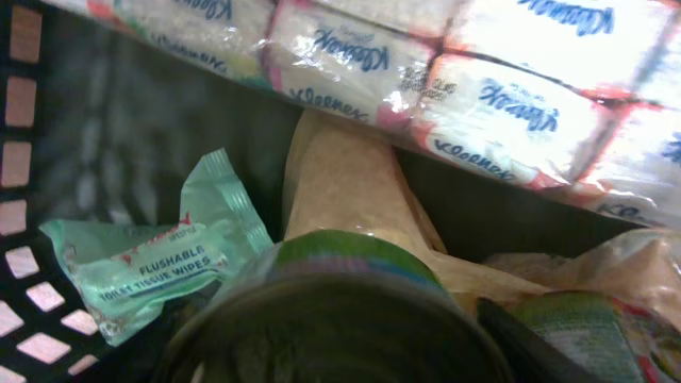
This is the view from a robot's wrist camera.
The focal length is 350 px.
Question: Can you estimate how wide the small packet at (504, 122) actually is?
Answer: 3.4 centimeters

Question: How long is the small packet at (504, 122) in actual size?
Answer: 5.0 centimeters

